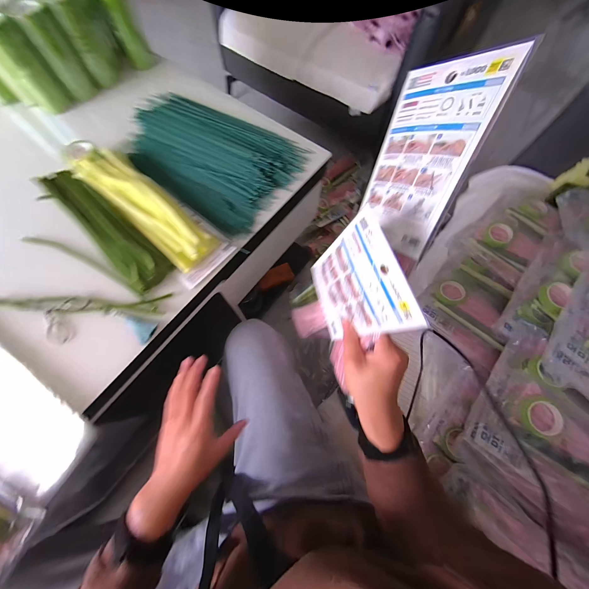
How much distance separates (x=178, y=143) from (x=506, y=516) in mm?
887

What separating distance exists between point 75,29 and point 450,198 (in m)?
0.824

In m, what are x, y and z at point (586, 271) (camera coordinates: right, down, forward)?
(0.532, -0.042, 0.461)

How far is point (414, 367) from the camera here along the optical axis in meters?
0.556

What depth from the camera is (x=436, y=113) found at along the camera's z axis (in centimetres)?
23.6

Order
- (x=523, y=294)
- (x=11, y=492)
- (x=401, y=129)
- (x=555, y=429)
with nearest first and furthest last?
(x=401, y=129) < (x=11, y=492) < (x=555, y=429) < (x=523, y=294)

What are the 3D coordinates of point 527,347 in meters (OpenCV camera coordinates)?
(0.426, 0.097, 0.463)

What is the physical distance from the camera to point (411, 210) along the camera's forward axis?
0.246 metres

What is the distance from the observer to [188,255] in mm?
426

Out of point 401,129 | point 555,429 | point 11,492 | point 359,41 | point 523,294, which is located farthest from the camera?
point 359,41

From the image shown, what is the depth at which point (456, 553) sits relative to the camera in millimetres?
226

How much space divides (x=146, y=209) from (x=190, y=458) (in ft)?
1.326

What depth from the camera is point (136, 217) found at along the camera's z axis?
0.452 meters

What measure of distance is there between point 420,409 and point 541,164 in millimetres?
859

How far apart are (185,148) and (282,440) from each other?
619mm

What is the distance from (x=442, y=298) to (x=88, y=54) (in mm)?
964

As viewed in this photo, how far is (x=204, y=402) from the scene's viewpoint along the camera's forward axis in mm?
313

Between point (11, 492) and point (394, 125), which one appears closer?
point (394, 125)

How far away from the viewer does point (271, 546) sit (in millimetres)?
353

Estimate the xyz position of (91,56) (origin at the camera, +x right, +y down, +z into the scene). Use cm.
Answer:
(-46.9, -54.8, 58.3)

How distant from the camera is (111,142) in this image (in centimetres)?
69.4

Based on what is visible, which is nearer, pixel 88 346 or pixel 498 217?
pixel 88 346

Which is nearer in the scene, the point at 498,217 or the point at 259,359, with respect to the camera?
the point at 259,359
